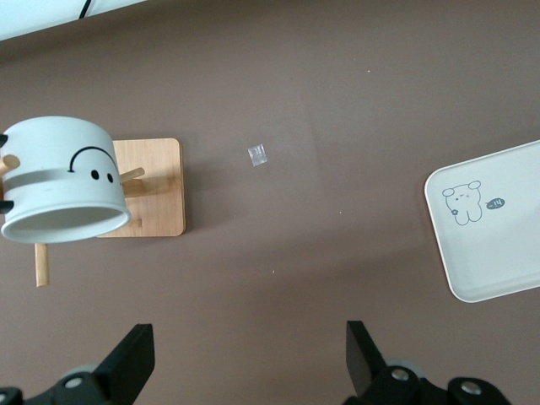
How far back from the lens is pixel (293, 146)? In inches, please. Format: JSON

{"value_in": 20.6}

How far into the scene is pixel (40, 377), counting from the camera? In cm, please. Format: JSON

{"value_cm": 57.8}

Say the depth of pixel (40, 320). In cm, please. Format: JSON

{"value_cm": 57.3}

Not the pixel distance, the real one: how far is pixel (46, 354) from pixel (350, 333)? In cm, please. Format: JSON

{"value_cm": 65.0}

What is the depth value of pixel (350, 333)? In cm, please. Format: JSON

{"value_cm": 14.0}

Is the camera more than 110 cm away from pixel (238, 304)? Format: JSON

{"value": false}

